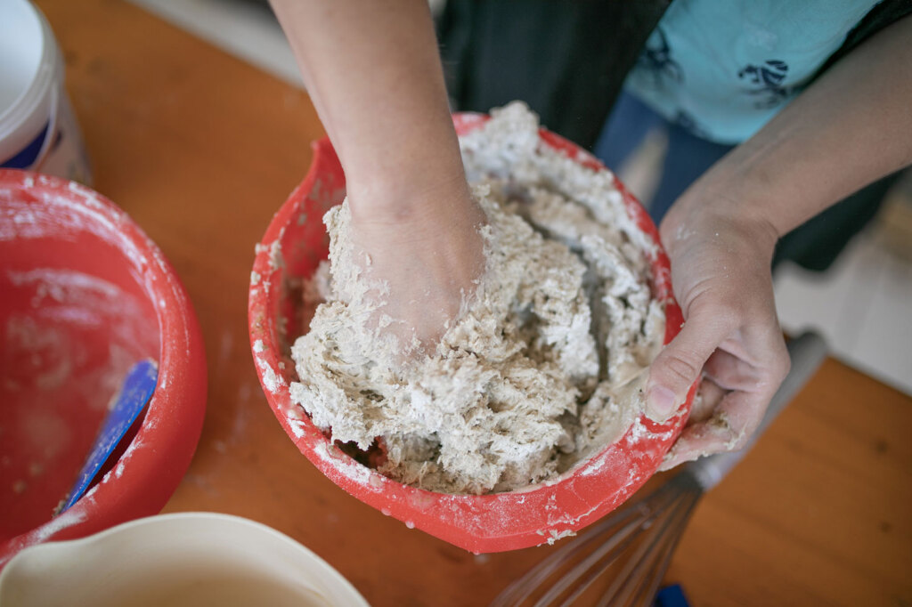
breadth of the red plastic bowl at <405, 500> (cm): 22.9
breadth of the sourdough dough in bowl at <501, 338> (cm): 20.7
nearer the camera, the blue plastic scraper at <116, 424> or the red plastic bowl at <405, 500>: red plastic bowl
estimated depth of the sourdough dough in bowl at <501, 338> (cm): 44.4
